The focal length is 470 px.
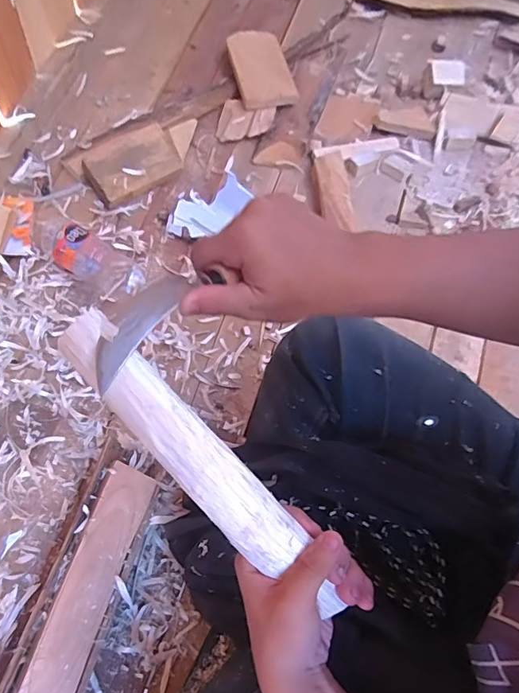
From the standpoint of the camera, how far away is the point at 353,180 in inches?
37.93

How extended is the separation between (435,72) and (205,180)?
0.469m

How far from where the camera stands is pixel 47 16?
103.3cm

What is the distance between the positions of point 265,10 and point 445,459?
1106 millimetres

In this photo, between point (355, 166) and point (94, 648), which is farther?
point (355, 166)

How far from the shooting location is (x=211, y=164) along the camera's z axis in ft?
3.153

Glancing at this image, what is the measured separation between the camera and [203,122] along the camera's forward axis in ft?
3.342

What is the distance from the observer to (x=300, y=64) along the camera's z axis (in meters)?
1.114

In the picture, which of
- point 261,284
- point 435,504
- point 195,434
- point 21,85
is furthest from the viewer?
point 21,85

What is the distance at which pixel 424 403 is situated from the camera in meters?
0.497

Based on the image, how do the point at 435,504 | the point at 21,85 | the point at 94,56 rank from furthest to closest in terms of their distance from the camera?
the point at 94,56
the point at 21,85
the point at 435,504

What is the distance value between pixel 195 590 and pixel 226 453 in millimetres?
202

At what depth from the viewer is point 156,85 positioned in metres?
1.071

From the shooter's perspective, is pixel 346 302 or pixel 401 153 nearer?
pixel 346 302

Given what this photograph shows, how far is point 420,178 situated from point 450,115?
0.150m

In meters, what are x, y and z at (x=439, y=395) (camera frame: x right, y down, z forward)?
(0.169, 0.061, 0.507)

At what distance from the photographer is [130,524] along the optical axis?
515 mm

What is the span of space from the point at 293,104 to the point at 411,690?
96.8cm

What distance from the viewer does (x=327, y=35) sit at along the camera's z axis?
117.3 centimetres

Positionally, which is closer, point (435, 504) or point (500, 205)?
point (435, 504)

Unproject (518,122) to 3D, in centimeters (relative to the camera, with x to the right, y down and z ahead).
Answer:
(42.2, -33.9, 106.2)

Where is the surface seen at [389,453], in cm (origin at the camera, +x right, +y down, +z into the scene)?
(11.7, 10.9, 45.8)

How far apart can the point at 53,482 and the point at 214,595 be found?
29.8 cm
